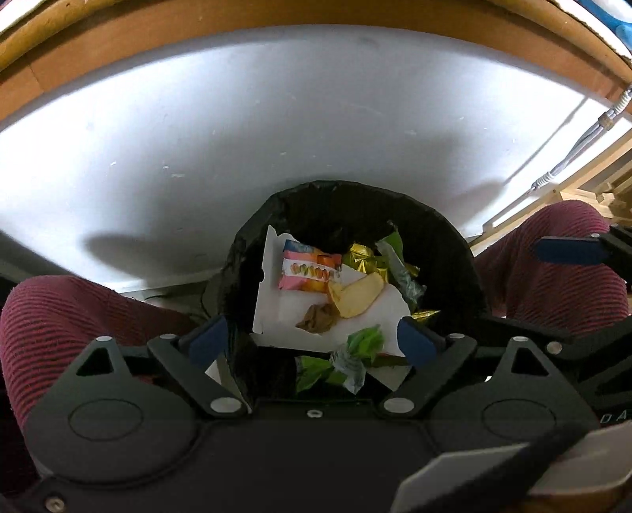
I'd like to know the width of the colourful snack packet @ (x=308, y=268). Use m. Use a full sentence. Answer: The span of the colourful snack packet @ (x=308, y=268) from edge to edge is 0.051m.
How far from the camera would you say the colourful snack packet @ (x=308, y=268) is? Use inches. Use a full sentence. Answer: Looking through the camera, the colourful snack packet @ (x=308, y=268) is about 13.1in away.
